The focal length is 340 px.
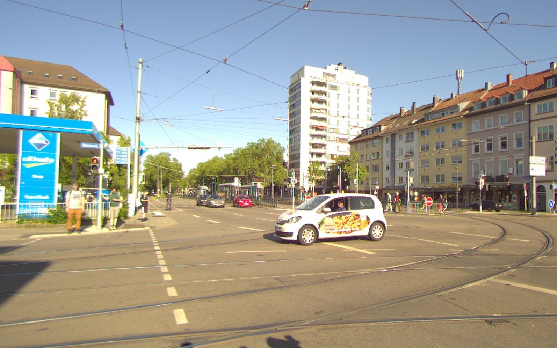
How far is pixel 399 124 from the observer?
224 ft

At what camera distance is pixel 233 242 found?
33.0ft

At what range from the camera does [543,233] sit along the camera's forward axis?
12751 mm

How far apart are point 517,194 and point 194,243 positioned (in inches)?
2001

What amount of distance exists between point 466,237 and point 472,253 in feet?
11.2

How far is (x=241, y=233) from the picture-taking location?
40.0 feet

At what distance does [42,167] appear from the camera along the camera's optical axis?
15.7m

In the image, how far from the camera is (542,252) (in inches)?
323

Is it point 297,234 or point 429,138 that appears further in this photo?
point 429,138

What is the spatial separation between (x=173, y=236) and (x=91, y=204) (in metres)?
8.21

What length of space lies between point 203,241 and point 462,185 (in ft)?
172

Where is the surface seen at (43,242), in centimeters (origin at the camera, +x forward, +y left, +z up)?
(1014, 661, -187)

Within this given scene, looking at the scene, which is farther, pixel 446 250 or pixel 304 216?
pixel 304 216

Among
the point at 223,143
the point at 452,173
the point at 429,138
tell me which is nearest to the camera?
the point at 223,143

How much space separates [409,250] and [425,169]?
189ft

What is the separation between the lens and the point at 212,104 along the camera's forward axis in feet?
102

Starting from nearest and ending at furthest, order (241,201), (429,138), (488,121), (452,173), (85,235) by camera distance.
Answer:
(85,235) < (241,201) < (488,121) < (452,173) < (429,138)

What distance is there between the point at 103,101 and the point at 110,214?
5117cm

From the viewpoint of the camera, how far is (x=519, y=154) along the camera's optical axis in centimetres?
4545

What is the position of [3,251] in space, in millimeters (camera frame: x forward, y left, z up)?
(8539, 6478, -1761)

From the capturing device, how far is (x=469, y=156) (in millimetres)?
52765

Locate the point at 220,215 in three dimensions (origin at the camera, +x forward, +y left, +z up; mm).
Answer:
(22505, 3702, -2608)

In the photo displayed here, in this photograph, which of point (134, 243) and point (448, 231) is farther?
point (448, 231)
